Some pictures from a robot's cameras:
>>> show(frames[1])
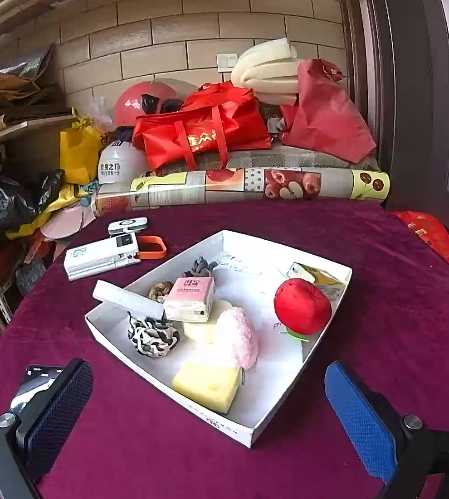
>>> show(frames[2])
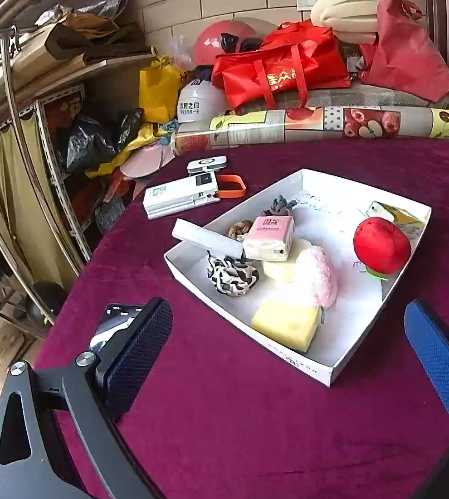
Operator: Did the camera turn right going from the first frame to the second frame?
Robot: no
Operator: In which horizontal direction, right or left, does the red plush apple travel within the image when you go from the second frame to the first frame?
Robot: left
